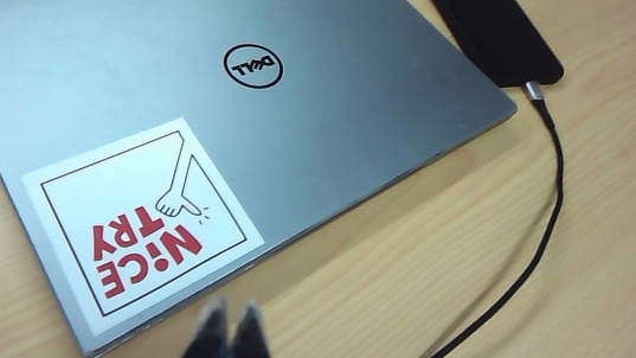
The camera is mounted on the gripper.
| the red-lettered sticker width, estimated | 8.9 centimetres. |
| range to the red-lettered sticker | 27.1 centimetres. |
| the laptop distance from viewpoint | 31.8 centimetres. |
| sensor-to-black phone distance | 46.1 centimetres. |
